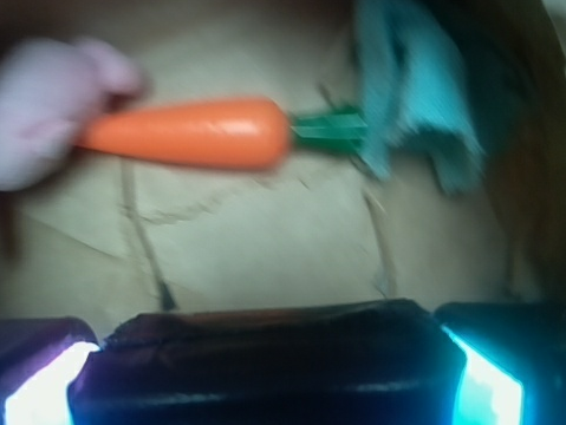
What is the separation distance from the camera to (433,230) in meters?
0.18

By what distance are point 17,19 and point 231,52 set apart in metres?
0.09

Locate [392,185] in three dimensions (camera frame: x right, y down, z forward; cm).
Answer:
(5.0, -1.2, 18.1)

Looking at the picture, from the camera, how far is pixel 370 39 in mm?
149

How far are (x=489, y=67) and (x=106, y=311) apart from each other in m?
0.19

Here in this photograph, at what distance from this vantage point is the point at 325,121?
16.1 cm

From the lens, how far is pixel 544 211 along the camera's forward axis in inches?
6.65

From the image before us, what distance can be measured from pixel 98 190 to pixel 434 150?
0.15m

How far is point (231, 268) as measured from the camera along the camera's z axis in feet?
0.58

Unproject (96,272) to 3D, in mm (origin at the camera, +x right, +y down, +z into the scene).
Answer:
(-83, 27, 168)

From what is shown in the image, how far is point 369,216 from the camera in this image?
181 mm

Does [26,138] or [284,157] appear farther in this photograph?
[284,157]

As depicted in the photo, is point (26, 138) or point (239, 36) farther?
point (239, 36)

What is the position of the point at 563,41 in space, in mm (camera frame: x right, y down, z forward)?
(58, -35, 79)

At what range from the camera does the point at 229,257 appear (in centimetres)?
17.5

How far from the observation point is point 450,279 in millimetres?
182

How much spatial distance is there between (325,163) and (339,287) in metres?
0.06

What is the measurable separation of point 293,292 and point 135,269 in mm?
72

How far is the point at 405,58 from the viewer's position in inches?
5.53

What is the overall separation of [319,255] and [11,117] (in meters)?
0.14
